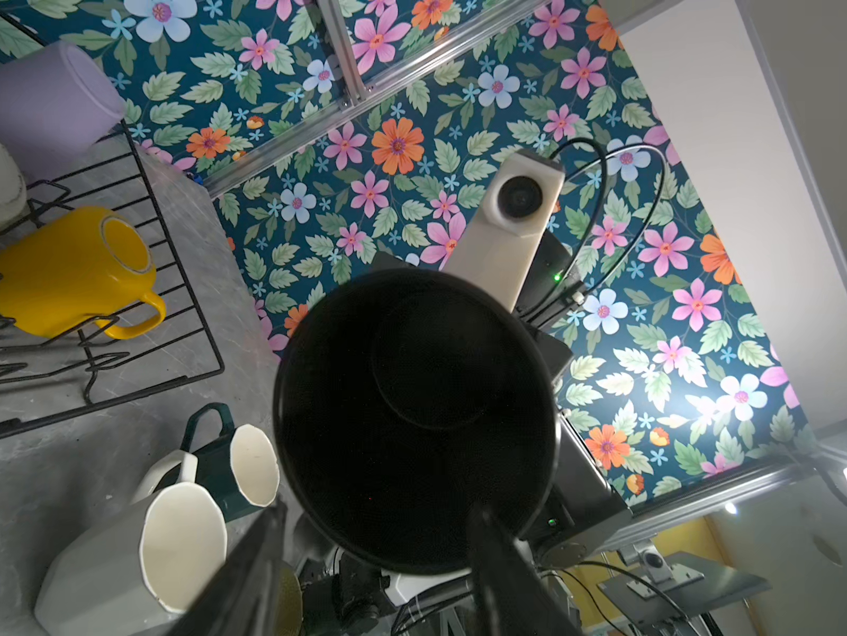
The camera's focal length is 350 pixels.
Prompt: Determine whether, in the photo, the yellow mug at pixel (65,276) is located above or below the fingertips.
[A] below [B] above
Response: B

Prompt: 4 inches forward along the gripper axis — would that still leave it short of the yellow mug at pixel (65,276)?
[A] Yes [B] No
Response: A

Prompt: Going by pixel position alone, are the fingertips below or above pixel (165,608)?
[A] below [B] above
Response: B

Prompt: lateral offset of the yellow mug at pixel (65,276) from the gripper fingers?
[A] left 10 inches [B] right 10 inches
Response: A

